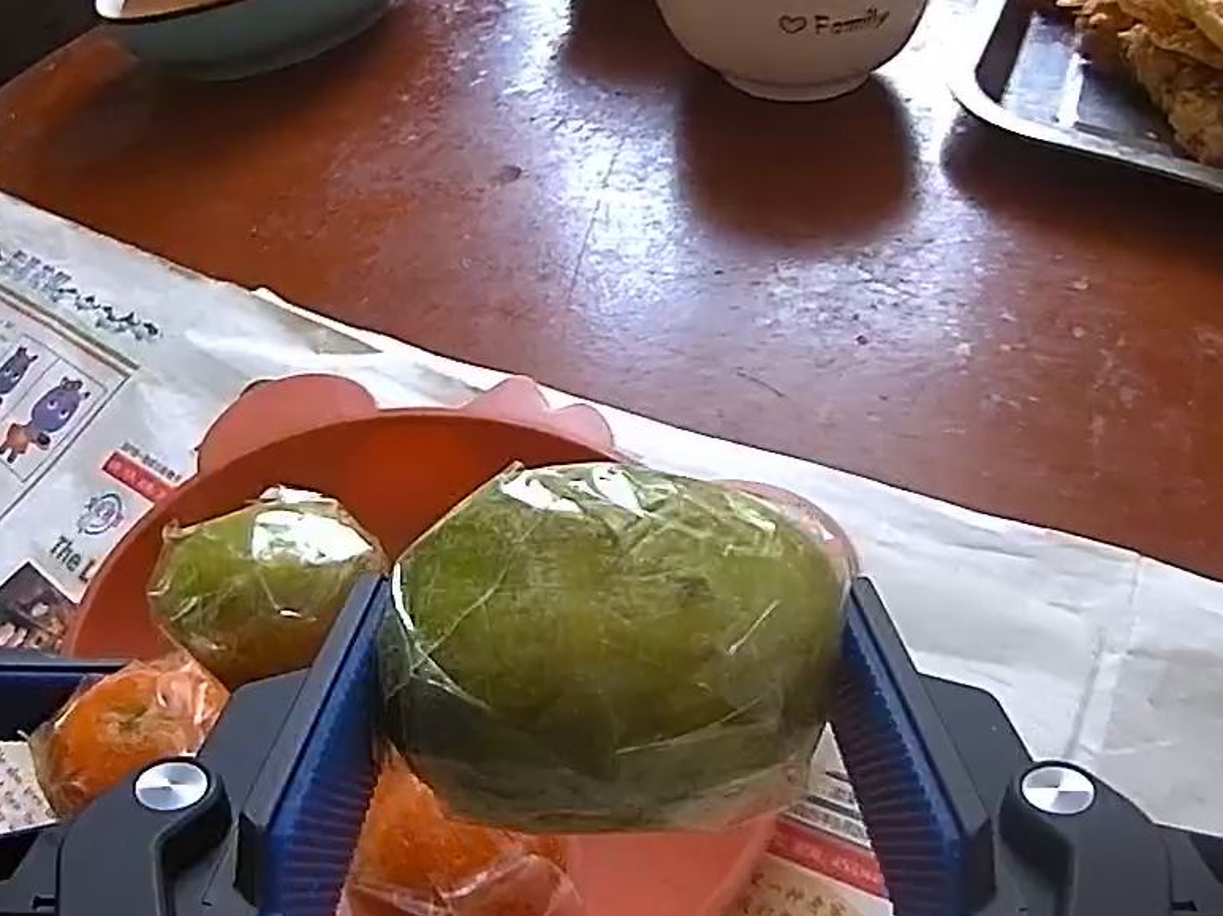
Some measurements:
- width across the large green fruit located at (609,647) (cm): 4.9
